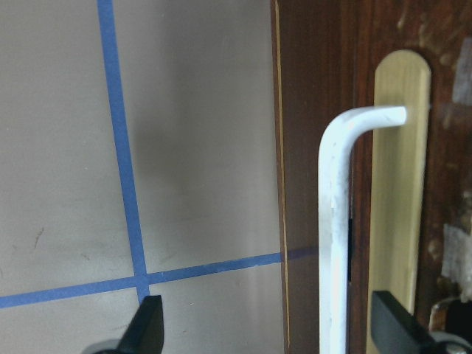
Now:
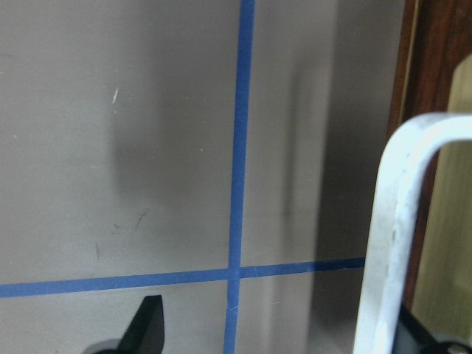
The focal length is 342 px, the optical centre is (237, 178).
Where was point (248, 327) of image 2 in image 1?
[166, 329]
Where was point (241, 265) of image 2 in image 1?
[147, 271]
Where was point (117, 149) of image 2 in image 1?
[2, 176]
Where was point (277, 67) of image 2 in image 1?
[148, 83]
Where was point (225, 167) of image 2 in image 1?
[113, 182]
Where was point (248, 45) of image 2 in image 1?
[114, 66]
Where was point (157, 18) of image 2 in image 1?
[19, 52]
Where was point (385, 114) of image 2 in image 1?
[269, 115]
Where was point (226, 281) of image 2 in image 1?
[134, 288]
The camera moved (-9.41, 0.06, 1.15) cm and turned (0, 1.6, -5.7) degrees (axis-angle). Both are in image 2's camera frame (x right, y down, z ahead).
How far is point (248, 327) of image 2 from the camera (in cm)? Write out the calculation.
Match in image 1: (166, 329)
Lens distortion: small
Corrected for the turn = (166, 329) rotated by (0, -1.6, 5.7) degrees = (141, 322)
Shift in x = 141 − 248 = -107 px
Pixels from centre = 141 − 237 = -96 px
Depth = (focal length × move right − pixels from centre × move ahead) / shift = (342 × (-9.41) − (-96) × 1.15) / (-107) = (-3218.22 − (-110.4)) / (-107) = -3107.82 / (-107) = 29.0 cm
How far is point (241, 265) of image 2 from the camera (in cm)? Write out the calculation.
Match in image 1: (147, 271)
Lens distortion: small
Corrected for the turn = (147, 271) rotated by (0, -1.6, 5.7) degrees = (128, 262)
Shift in x = 128 − 241 = -113 px
Pixels from centre = 128 − 237 = -109 px
Depth = (focal length × move right − pixels from centre × move ahead) / shift = (342 × (-9.41) − (-109) × 1.15) / (-113) = (-3218.22 − (-125.35)) / (-113) = -3092.87 / (-113) = 27.4 cm
